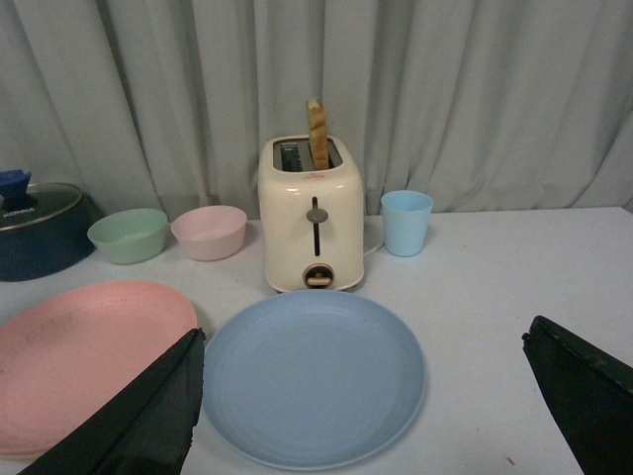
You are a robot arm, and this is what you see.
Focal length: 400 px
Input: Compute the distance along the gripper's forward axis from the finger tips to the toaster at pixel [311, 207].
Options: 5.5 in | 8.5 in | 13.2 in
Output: 13.2 in
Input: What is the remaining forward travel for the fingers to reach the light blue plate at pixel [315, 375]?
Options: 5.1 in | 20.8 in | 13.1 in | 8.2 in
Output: 8.2 in
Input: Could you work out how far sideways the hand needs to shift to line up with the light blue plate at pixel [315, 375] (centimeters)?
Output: Left: 1.1 cm
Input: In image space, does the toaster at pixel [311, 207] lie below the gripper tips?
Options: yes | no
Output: no
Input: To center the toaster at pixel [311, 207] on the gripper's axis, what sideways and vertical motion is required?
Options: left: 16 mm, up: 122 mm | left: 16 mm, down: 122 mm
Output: left: 16 mm, down: 122 mm
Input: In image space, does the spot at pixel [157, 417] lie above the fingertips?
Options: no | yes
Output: no
